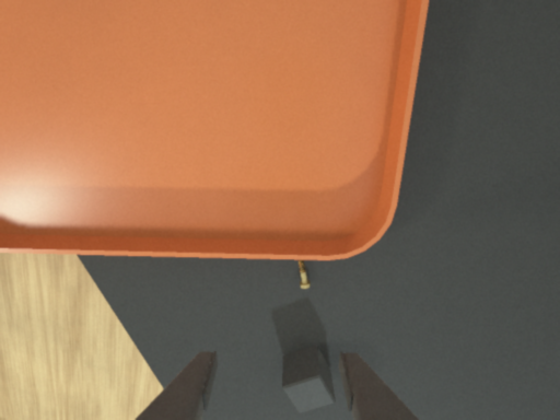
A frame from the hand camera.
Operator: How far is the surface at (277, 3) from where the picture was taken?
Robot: 151 millimetres
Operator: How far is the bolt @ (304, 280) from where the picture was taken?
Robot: 205 millimetres
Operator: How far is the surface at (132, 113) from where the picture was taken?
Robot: 172 millimetres
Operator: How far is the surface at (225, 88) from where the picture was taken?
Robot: 166 millimetres
